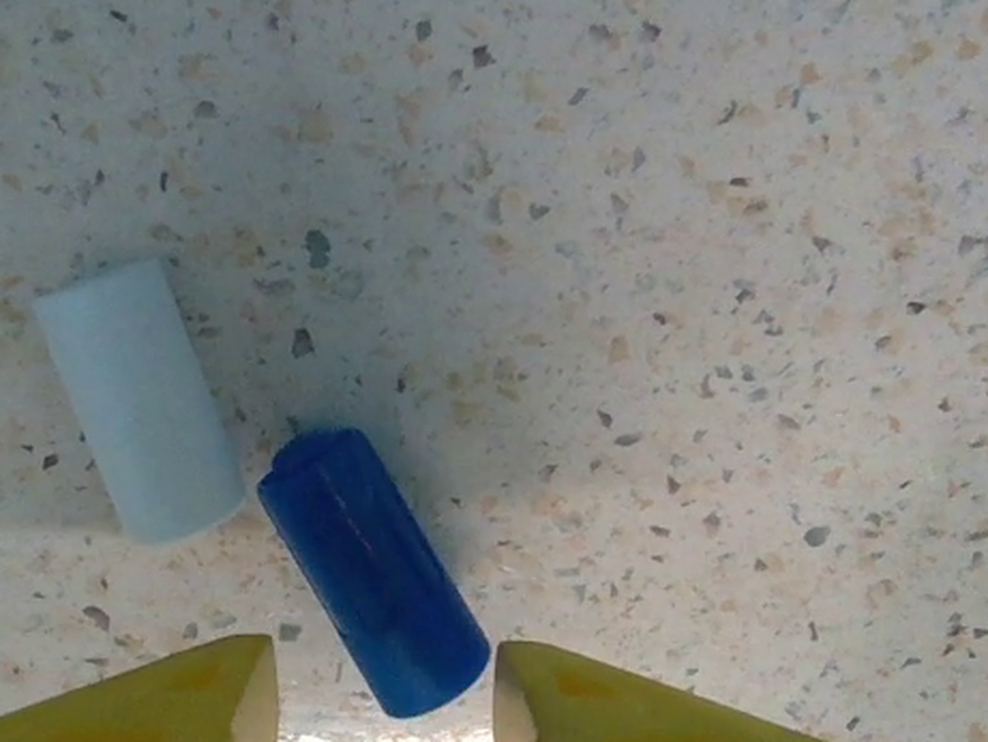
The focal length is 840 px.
<question>If a cloth were dragged sideways across the view toward the right, which would be the final one it met, the white cap at (x=138, y=397) or the blue cap at (x=373, y=569)?</question>
<answer>The blue cap</answer>
<question>Listing them right to left as the camera sees them, which should I name first, the blue cap at (x=373, y=569) or the white cap at (x=138, y=397)?</question>
<answer>The blue cap</answer>
